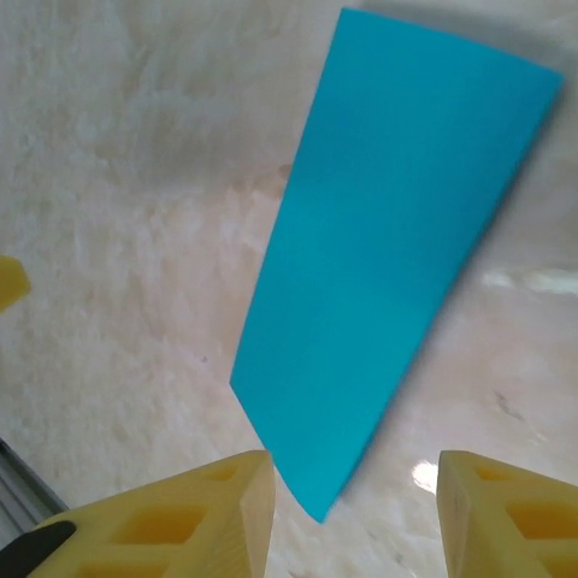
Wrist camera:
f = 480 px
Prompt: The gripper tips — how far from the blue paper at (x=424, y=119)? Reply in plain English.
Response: 5.3 inches, roughly.

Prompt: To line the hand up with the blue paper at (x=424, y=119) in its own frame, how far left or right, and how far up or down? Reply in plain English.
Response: It's 1.0 inches to the right and 2.1 inches up.

